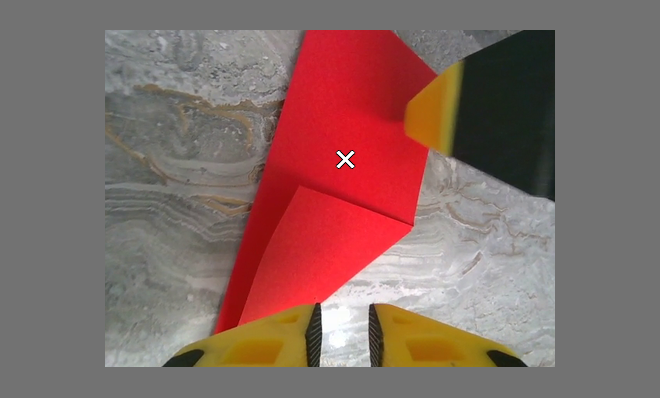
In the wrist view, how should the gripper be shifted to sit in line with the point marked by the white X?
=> Left 0 mm / up 27 mm.
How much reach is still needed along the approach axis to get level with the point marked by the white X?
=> Approx. 80 mm.
